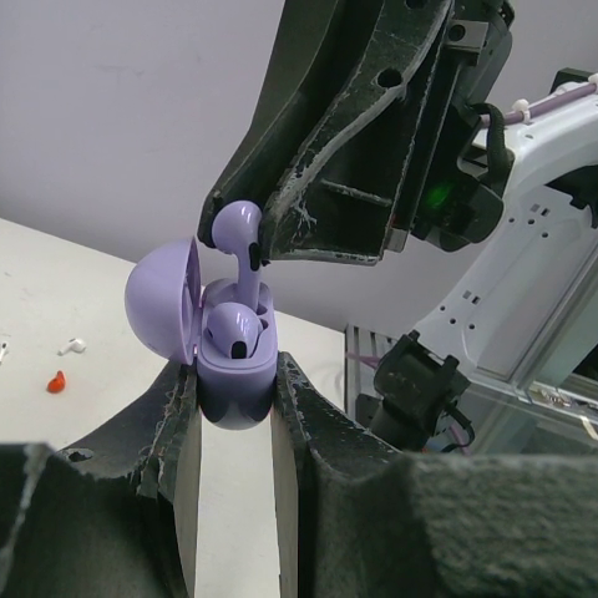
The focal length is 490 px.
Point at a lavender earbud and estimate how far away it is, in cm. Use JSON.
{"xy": [233, 327], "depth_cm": 11.8}
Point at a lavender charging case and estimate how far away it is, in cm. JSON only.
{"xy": [167, 305], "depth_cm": 11.5}
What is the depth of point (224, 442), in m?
0.513
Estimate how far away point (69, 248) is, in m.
0.813
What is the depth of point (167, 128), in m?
0.772
